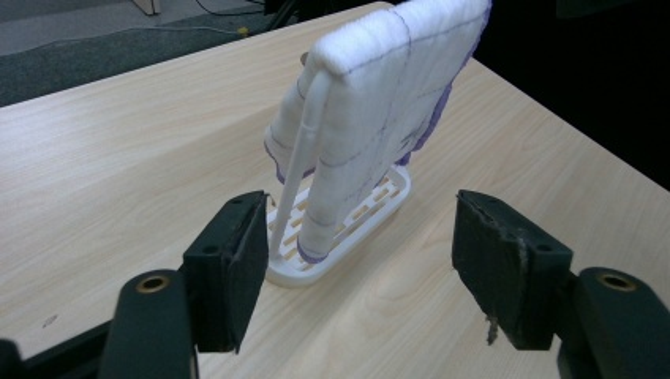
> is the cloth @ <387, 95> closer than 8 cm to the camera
No.
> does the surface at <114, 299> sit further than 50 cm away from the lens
No.
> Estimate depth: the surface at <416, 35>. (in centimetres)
14.4 cm.
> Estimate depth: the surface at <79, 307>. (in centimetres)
22.4 cm.
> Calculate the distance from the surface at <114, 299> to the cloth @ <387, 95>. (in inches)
8.8 in.
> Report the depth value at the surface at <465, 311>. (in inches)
11.4 in.
